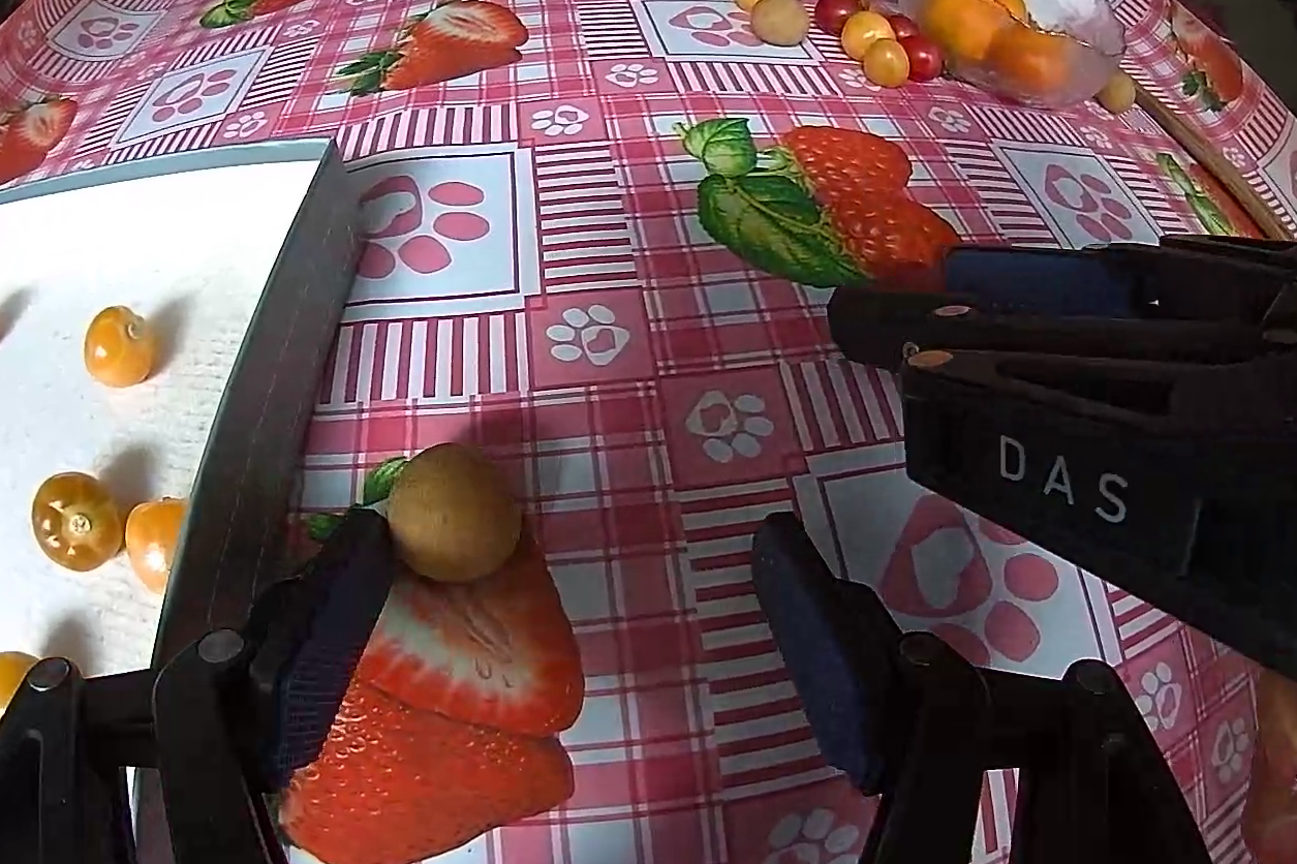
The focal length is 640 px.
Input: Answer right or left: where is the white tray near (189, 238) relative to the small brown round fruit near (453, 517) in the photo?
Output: Left.
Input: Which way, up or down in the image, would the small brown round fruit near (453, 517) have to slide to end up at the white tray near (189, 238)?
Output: Up.
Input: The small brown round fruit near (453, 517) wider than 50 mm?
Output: No.
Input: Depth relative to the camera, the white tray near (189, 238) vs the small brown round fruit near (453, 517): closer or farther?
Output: Farther.
